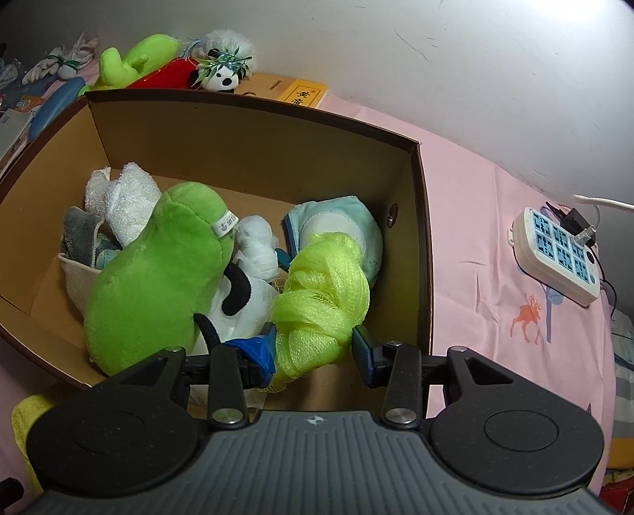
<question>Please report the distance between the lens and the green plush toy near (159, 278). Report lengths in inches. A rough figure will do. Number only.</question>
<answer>6</answer>
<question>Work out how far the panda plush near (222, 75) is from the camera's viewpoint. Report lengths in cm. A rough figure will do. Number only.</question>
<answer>36</answer>
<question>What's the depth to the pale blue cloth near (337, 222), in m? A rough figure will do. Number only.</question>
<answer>0.26</answer>
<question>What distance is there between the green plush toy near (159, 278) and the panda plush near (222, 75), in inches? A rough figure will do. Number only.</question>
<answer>14</answer>
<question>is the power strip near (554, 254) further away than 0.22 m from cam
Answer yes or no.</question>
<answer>Yes</answer>
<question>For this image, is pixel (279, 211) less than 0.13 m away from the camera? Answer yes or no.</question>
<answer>No</answer>
